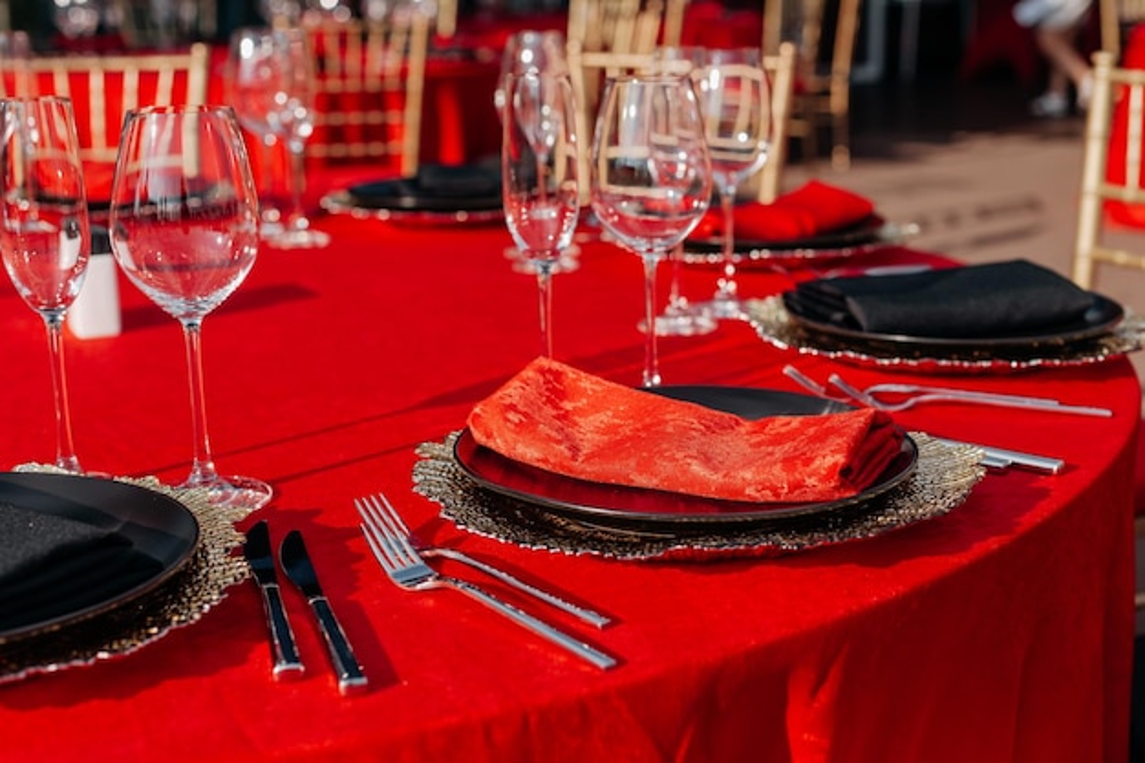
sensor-to-red folded napkin near 677,440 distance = 1.35 m.
distant one of point 167,601, the black folded napkin near 948,300 = The black folded napkin near 948,300.
farther from viewpoint the silver fork near 937,396 vs the black dinner plate near 659,500 = The silver fork.
dist the silver fork near 937,396 to the stemmed wine glass near 187,242 = 0.54 m.
camera range to the gold sequin placemat near 694,542 = 1.26 m.
nearer item, the stemmed wine glass near 187,242 vs point 172,381 = The stemmed wine glass near 187,242.
point 1114,414 depth estimate = 1.54 m.
point 866,602 camera depth = 1.22 m.
